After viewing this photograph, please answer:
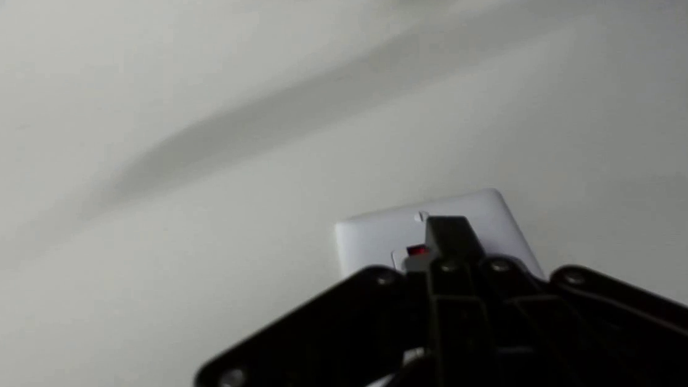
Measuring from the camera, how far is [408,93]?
249mm

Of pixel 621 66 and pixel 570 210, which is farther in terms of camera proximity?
pixel 621 66

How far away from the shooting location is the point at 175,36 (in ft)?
1.132

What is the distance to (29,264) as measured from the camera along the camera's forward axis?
0.214 metres

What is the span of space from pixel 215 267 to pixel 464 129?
0.134m

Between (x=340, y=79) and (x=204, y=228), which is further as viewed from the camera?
(x=340, y=79)

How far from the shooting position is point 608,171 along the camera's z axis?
19.4cm

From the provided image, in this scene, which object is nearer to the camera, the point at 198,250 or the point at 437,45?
the point at 198,250

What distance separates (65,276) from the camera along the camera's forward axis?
8.12 inches

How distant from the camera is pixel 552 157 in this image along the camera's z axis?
0.666 ft

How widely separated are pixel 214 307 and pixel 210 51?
20.5cm

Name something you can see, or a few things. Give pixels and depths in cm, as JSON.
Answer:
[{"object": "switch plate", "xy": [366, 240], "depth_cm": 18.0}]

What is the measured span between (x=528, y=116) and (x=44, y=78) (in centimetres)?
32.9

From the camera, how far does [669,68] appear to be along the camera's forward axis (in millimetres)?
226

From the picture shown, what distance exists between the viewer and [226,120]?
0.261 m

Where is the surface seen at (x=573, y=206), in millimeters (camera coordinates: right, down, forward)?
(97, 5, 187)

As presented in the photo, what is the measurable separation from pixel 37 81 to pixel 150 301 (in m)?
0.235

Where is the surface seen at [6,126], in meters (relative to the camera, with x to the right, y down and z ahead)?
(-0.216, -0.043, 0.300)
